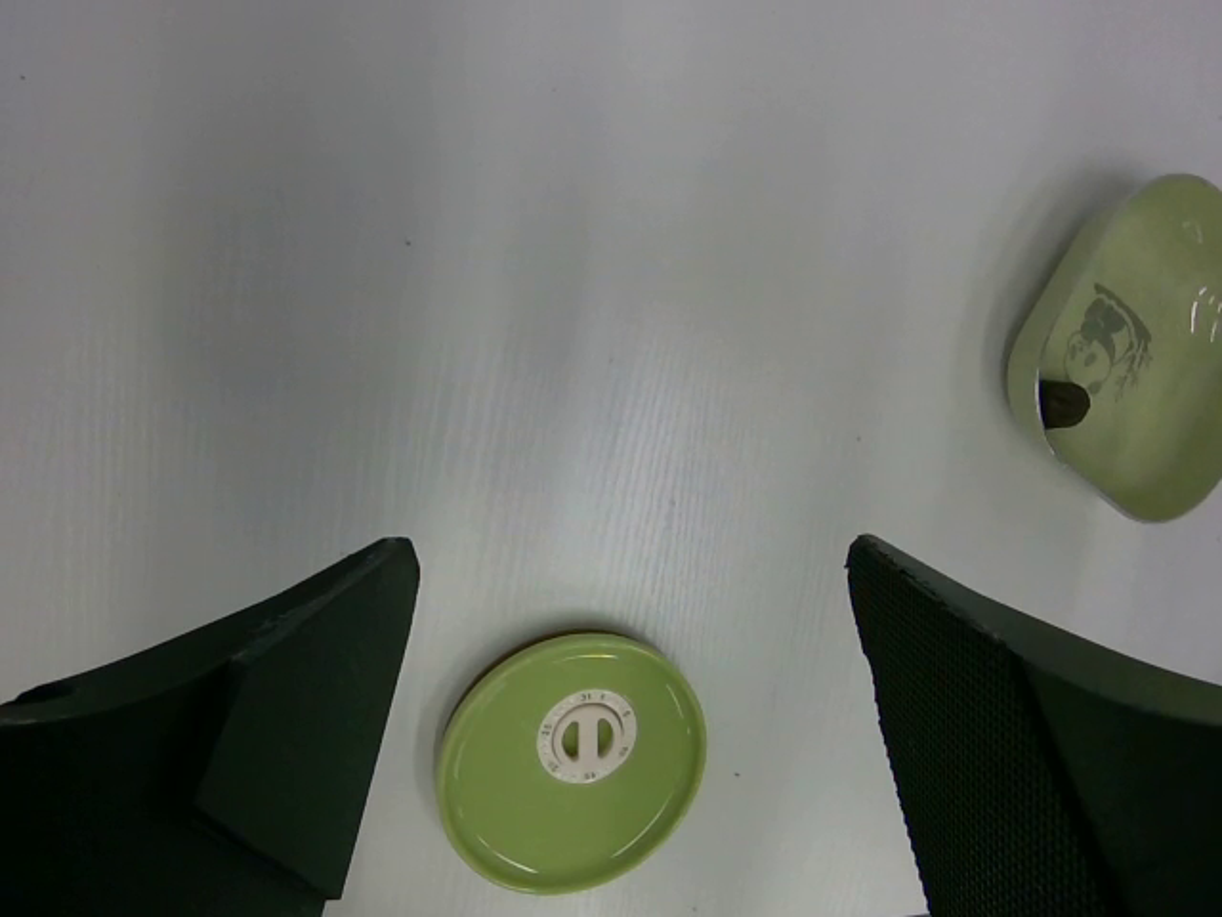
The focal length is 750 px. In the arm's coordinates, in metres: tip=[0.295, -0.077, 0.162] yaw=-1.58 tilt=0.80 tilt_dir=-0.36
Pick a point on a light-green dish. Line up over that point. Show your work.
Light-green dish: pixel (541, 826)
Spot straight below the gripper: (502, 460)
Offset right in the picture ≈ 0.012 m
Offset up in the picture ≈ -0.157 m
Picture right, in the arm's axes = (cos(yaw), sin(yaw)) = (cos(-1.58), sin(-1.58)) = (-0.009, -1.000)
Picture up, in the arm's axes = (-sin(yaw), cos(yaw)) = (1.000, -0.009)
Move = offset right × picture right + offset up × picture up = 0.012 × (-0.009, -1.000) + (-0.157) × (1.000, -0.009) = (-0.157, -0.011) m
Target = tip + move = (0.295, -0.077) + (-0.157, -0.011) = (0.138, -0.088) m
Length of the move = √((-0.157)² + (-0.011)²) = 0.157 m
Lined up before moving (within 0.02 m)? 0.157 ≥ 0.02, so no
